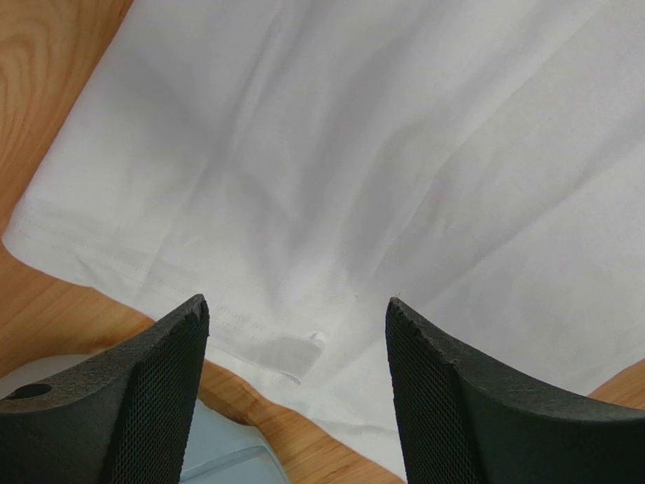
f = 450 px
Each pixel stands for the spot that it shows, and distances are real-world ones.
* **line length point x=632, y=65 to point x=423, y=309:** 14.0 cm
* **point x=283, y=55 camera distance:** 18.0 cm
* **point x=423, y=309 distance from lens:** 24.3 cm
